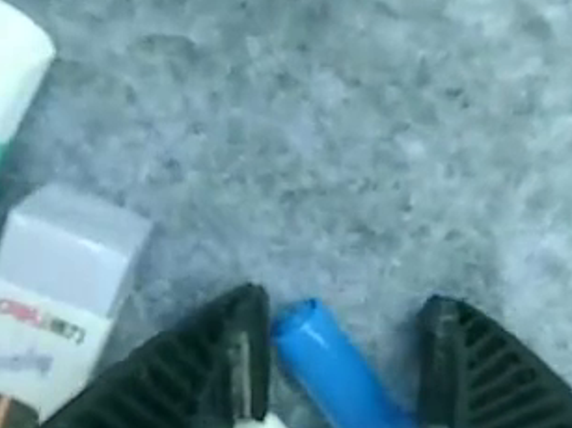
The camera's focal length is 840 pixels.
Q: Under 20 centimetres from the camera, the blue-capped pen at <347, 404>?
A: Yes.
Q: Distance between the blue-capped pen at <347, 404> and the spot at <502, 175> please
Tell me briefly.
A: It comes to 3.8 centimetres.
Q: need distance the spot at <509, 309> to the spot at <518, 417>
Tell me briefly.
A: Approximately 2.4 centimetres.
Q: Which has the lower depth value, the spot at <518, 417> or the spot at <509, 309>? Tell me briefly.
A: The spot at <518, 417> is closer to the camera.
